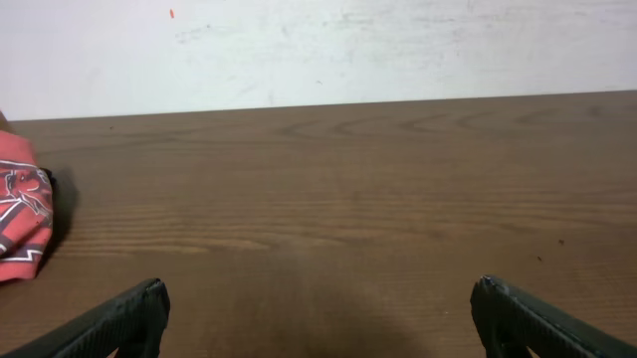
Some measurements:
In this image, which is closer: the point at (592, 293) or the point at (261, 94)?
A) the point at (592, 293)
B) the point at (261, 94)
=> A
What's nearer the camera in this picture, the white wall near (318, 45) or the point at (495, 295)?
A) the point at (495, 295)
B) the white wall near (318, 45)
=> A
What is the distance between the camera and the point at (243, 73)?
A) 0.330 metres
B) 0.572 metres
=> B
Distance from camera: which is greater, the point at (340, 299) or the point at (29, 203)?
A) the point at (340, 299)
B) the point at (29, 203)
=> B
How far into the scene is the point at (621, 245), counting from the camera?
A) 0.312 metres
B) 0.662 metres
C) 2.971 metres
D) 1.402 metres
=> A
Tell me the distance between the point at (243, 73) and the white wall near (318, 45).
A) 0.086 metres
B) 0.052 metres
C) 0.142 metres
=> C
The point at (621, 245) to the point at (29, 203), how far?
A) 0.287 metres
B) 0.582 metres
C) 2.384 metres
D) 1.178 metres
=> B
